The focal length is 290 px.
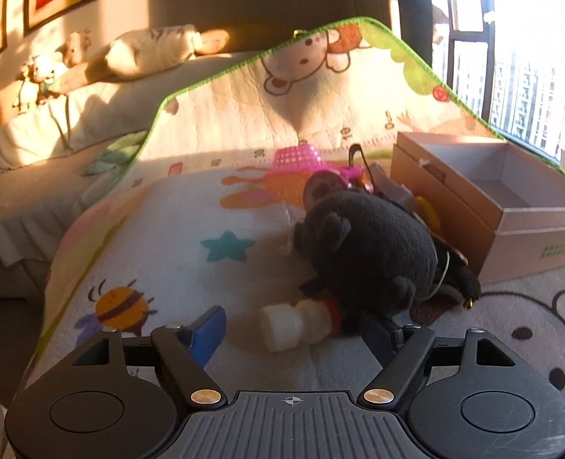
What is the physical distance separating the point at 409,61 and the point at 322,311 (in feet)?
2.05

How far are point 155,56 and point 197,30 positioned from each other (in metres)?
0.24

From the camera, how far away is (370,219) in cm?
15.3

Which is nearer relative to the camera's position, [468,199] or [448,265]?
[448,265]

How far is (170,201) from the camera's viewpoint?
32.1 centimetres

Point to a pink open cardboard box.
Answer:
[499,206]

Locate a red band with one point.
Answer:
[332, 316]

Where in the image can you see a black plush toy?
(369, 253)

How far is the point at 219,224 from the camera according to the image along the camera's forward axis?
27.3cm

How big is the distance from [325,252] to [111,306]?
0.15 metres

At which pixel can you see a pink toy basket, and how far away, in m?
(297, 161), 0.323 m

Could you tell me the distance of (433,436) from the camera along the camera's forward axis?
1.61 inches

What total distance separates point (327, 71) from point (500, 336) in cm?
59.7

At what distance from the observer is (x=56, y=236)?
25.16 inches

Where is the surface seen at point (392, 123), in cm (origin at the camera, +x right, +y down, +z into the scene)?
(24.3, -23.8, 59.1)

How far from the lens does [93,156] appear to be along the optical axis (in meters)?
0.85

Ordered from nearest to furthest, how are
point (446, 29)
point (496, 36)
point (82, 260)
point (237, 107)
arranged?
point (82, 260) → point (237, 107) → point (496, 36) → point (446, 29)

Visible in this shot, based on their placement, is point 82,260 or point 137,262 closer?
point 137,262

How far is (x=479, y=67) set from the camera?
7.025 feet

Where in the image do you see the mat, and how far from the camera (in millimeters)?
(174,264), 221 millimeters

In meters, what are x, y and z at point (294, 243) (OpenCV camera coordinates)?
(0.010, 0.011, 0.243)

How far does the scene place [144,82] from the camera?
980 millimetres
